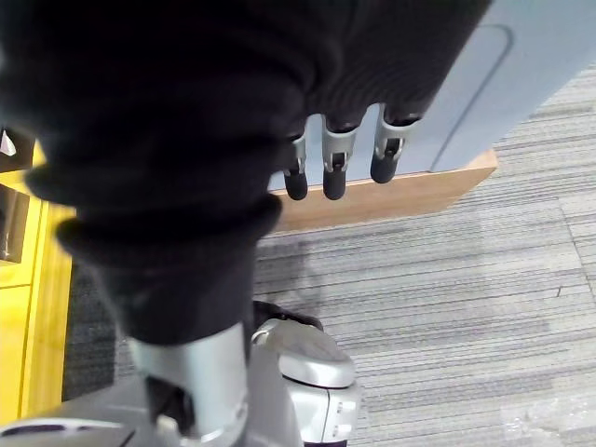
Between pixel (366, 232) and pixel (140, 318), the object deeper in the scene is pixel (366, 232).
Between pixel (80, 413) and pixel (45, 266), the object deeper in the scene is pixel (45, 266).
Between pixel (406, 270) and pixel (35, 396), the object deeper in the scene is pixel (406, 270).
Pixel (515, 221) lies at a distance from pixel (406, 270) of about 26.2 cm.
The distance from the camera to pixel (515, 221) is 61.8 cm.
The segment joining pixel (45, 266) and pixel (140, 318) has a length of 49.6 cm.
